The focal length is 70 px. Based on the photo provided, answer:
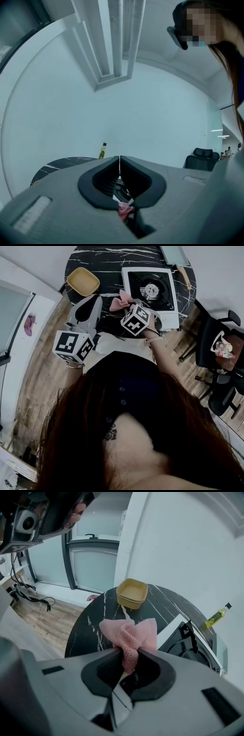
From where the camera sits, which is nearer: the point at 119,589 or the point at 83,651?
the point at 83,651

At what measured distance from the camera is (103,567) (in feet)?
3.038

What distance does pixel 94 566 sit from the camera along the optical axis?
0.938 m

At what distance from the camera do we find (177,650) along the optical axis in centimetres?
11.1

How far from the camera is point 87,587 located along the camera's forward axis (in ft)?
4.201

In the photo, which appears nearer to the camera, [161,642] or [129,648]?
[129,648]

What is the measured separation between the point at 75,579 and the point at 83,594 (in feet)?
1.138

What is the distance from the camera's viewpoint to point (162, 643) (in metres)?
0.121

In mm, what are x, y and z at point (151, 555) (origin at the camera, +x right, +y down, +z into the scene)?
(245, -513, 485)

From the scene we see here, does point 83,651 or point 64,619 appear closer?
point 83,651

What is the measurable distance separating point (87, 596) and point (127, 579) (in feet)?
3.551

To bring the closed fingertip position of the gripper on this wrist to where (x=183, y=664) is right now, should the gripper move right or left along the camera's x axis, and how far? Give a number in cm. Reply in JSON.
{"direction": "right", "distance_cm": 4.7}

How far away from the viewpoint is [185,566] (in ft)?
1.439

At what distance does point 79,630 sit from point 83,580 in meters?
1.302

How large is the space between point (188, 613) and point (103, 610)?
0.466m

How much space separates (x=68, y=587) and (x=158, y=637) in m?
1.781

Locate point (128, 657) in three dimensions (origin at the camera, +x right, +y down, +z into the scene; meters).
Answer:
(0.007, 0.057, 0.086)

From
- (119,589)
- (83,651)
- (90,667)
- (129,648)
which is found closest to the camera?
(90,667)

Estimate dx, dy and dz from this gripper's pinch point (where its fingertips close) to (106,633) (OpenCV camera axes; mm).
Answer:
(-32, -20, 4)

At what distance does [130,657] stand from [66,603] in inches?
59.23

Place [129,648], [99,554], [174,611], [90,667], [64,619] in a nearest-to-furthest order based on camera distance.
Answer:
[90,667] < [129,648] < [174,611] < [99,554] < [64,619]

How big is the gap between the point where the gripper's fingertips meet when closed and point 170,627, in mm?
117

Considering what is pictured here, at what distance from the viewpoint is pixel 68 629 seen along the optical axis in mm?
896

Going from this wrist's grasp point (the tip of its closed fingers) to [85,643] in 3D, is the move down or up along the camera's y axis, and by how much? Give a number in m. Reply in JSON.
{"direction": "down", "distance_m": 0.030}

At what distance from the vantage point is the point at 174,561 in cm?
45.3

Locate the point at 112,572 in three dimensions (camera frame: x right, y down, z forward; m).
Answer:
(-0.145, -0.597, 0.951)

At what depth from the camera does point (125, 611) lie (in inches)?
10.80
